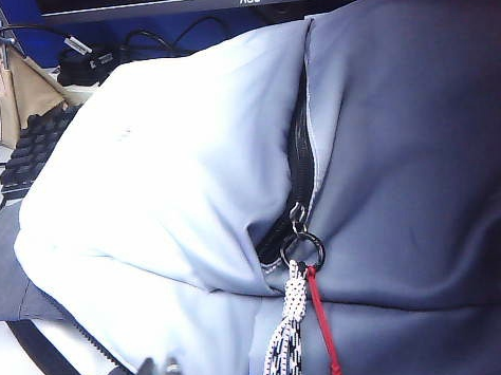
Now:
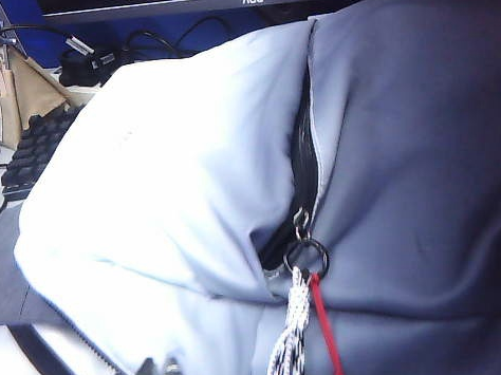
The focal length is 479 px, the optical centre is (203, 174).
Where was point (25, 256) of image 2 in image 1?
[25, 252]
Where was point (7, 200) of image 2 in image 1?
[6, 198]
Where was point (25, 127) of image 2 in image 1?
[24, 126]
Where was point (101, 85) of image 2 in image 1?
[100, 84]
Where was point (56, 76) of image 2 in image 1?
[54, 76]
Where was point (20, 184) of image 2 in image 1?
[19, 182]
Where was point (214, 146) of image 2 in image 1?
[211, 143]
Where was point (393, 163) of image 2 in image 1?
[388, 158]
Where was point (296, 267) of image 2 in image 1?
[293, 261]
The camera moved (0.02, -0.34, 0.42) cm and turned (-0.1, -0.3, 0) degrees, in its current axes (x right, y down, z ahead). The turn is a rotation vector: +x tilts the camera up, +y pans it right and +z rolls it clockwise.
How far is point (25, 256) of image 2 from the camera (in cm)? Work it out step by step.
Same point in image 1: (25, 252)
Lens distortion: small
Without the rotation = (25, 252) rotated by (0.1, 0.3, 0) degrees = (28, 251)
Parallax in y = 251 - 256 = -5 px, too small to triangulate
Depth ≈ 35.7 cm
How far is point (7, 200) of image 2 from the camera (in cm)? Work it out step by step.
Same point in image 1: (6, 198)
Lens distortion: small
Without the rotation = (6, 198) rotated by (0.1, 0.3, 0) degrees = (9, 197)
Parallax in y = 197 - 200 = -3 px, too small to triangulate
Depth ≈ 59.5 cm
